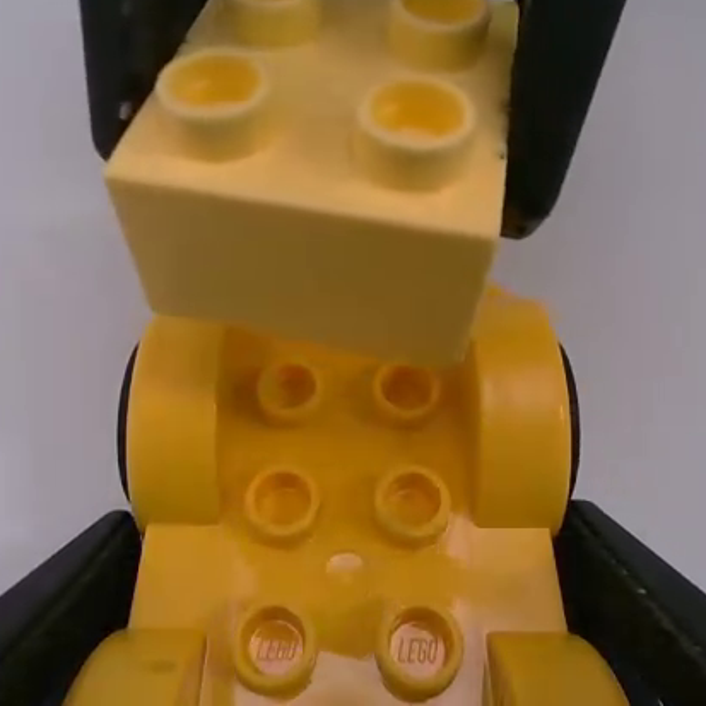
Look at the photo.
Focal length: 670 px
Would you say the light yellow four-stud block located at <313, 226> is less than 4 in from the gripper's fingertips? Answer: Yes.
